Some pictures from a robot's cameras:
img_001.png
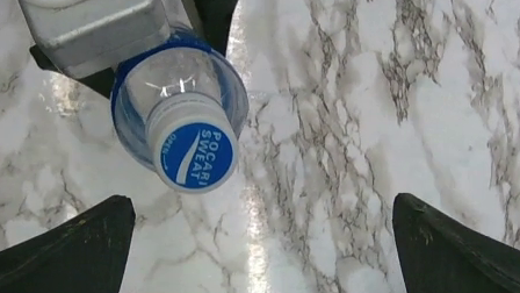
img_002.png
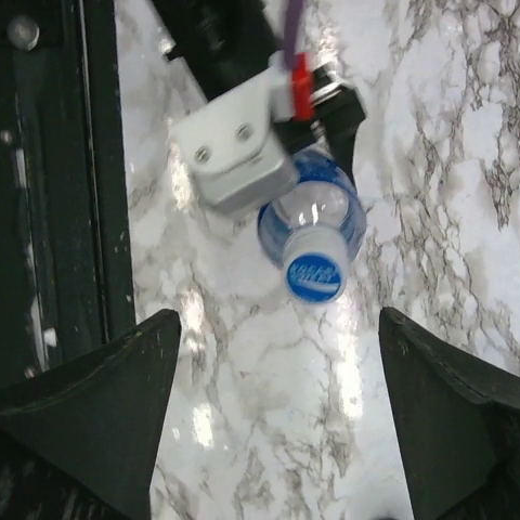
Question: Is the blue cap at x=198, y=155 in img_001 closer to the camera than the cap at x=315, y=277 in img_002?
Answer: Yes.

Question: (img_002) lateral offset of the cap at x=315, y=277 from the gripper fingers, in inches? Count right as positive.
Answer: 0.6

